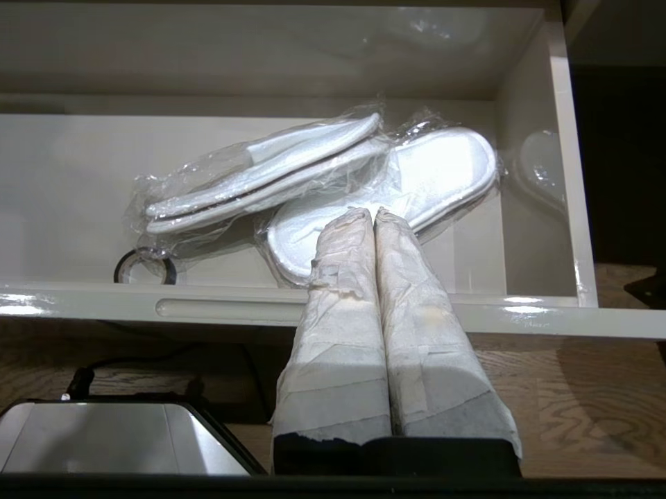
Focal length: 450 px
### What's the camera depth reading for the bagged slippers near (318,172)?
I'd estimate 42.0cm.

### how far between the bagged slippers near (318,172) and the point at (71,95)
Just about 36.2cm.

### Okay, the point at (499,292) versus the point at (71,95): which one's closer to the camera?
The point at (499,292).

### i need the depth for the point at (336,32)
Somewhere near 43.4cm.

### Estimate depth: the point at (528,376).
About 81.0cm from the camera.

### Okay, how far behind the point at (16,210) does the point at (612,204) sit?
Estimated 38.0cm.

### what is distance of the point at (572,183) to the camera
The camera is 32.9cm from the point at (572,183).

